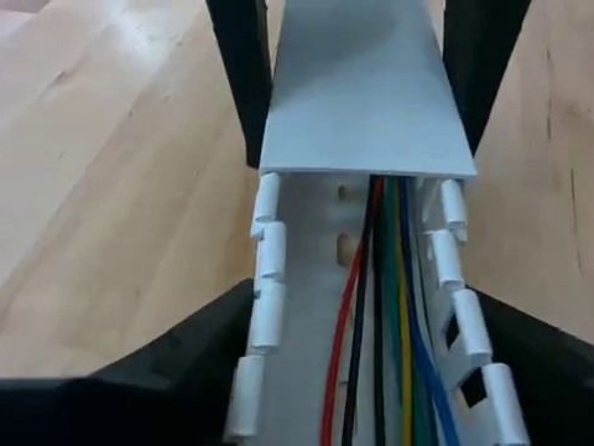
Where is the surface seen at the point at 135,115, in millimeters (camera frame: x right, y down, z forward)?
(-82, -54, 206)

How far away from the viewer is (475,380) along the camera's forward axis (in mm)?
82

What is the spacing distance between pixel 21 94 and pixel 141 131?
77mm

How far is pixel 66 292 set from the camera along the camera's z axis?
5.81 inches

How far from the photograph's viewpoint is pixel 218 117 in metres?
0.20

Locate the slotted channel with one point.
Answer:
[285, 273]

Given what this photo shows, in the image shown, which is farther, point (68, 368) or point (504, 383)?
point (68, 368)

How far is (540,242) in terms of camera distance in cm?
15.6

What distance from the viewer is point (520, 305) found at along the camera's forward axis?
14.0cm

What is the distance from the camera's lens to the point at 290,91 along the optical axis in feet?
0.39

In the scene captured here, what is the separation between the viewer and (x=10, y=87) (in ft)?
0.73

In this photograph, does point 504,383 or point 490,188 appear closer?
point 504,383

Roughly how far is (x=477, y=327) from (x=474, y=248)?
8.2cm

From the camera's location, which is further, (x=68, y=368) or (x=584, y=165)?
(x=584, y=165)

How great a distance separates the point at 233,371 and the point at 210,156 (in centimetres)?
12.8

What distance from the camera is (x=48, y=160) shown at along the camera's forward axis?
18.8cm

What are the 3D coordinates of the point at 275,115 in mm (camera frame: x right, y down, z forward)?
(-6, -30, 111)
